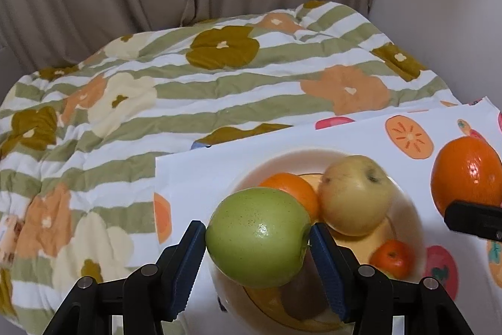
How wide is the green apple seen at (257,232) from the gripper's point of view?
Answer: 4.9cm
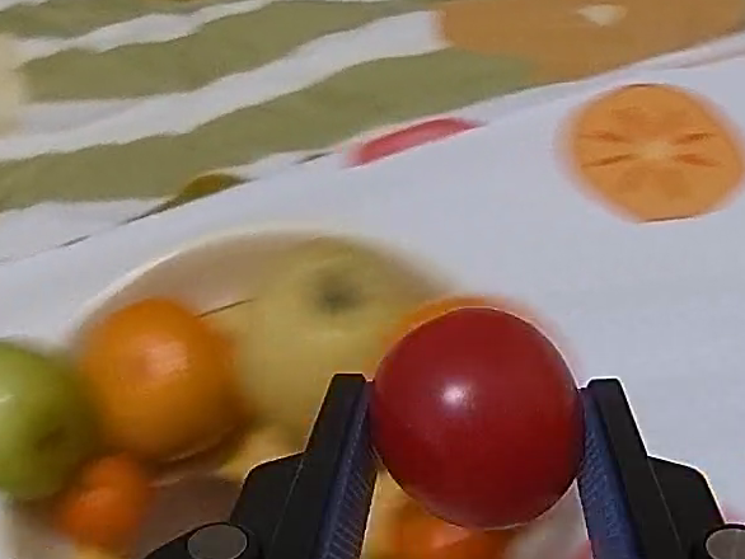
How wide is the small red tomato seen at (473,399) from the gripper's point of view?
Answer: 3.1cm
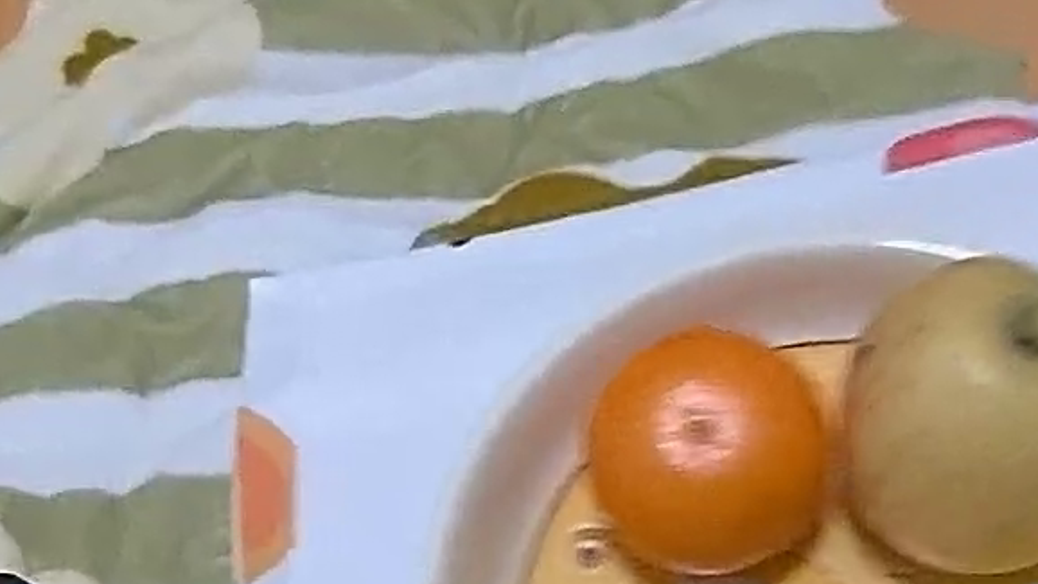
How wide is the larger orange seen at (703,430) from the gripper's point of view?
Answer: 5.4cm
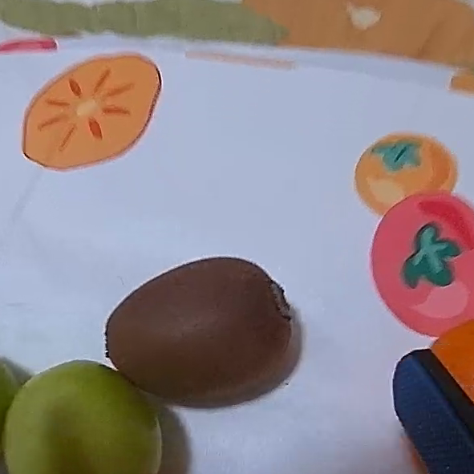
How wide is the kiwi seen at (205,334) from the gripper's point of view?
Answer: 6.5cm
